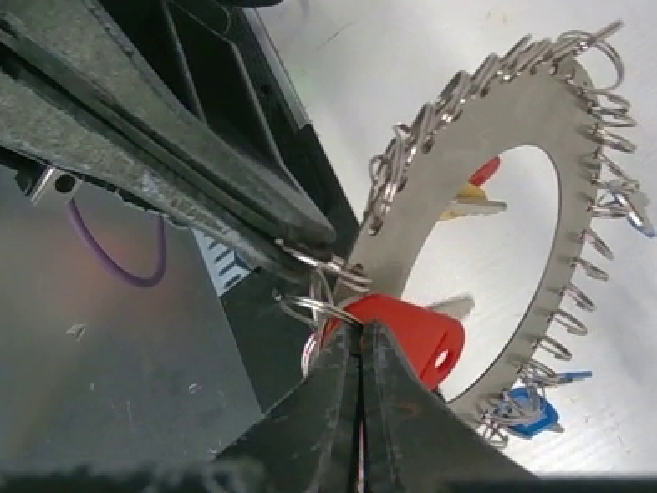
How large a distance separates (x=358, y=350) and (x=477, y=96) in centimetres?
8.3

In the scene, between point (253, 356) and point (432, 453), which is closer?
point (432, 453)

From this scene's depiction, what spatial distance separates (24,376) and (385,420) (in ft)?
2.084

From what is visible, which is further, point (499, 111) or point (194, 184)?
point (499, 111)

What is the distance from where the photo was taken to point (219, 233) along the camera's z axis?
155mm

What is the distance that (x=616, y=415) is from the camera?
1.210 feet

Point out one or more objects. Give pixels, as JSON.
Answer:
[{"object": "blue tag", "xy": [530, 413]}, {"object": "ring", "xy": [580, 151]}, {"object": "red key", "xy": [415, 338]}]

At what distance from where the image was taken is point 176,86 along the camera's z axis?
6.72 inches

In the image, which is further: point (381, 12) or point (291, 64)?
point (291, 64)

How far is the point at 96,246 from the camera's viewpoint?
62.0 cm

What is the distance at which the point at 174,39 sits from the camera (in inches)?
7.02

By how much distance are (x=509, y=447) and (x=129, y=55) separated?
32.4cm

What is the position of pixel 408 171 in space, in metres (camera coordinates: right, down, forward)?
(0.019, -0.017, 0.165)

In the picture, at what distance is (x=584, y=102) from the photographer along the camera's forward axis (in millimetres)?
219

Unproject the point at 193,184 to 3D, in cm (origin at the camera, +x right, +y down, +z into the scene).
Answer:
(-2.8, -1.3, 15.4)

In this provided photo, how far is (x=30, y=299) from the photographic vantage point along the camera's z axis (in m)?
0.662

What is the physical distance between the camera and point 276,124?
1.694 feet

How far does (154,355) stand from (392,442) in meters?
0.508
